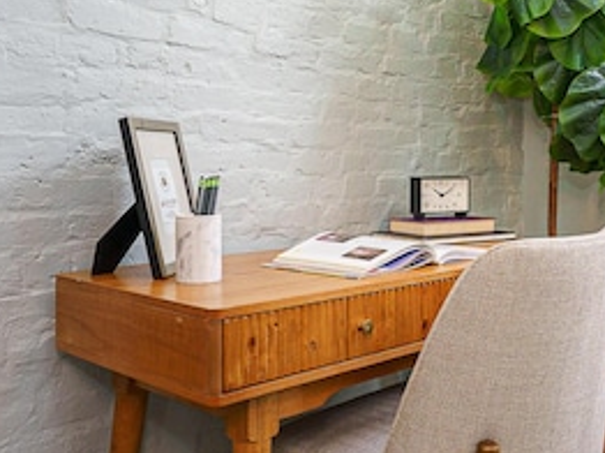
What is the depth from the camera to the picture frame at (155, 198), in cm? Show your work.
Edge pixels: (141, 117), (172, 275)
Physical size across the view ≈ 29.8 cm
Apparent size = sqrt((172 - 141)^2 + (275 - 117)^2) = 161 px
Focal length ≈ 780 px
Depth = focal length * physical size / apparent size = 780 * 29.8 / 161 = 144.4 cm
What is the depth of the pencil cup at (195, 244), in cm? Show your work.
Edge pixels: (198, 214), (198, 284)
Physical size across the view ≈ 12.3 cm
Apparent size = 284 - 214 = 70 px
Depth = focal length * physical size / apparent size = 780 * 12.3 / 70 = 137.1 cm
